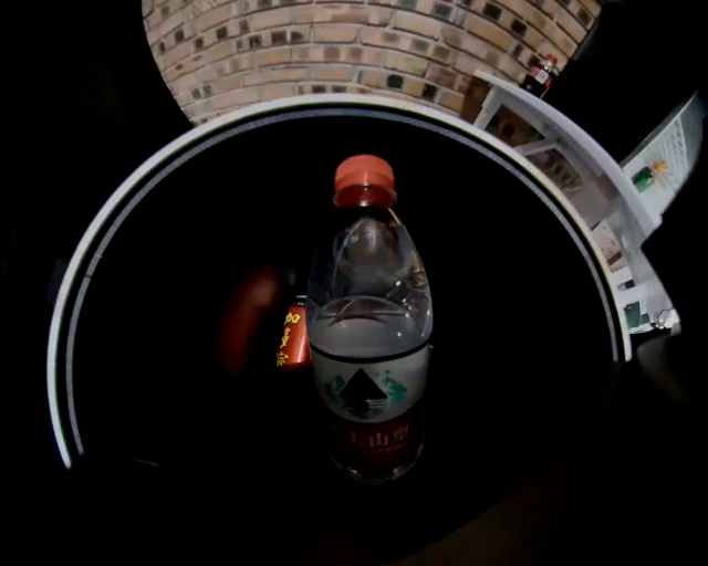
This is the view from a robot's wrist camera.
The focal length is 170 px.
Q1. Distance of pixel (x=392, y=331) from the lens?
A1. 8.0 centimeters.

